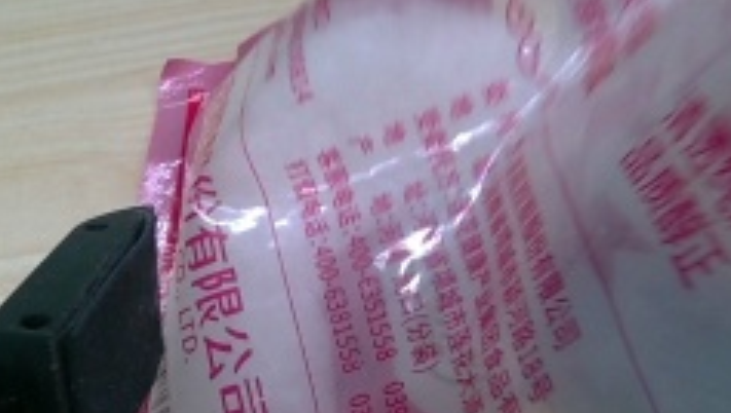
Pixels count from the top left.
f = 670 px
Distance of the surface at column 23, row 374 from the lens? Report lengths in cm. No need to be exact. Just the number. 6
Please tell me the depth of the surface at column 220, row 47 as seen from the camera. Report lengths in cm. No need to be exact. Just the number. 21
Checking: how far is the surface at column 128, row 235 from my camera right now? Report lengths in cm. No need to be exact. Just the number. 9
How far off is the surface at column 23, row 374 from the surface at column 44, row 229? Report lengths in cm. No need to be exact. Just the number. 11
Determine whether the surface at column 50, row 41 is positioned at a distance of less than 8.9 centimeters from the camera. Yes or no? no
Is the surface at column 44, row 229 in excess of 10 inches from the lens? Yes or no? no
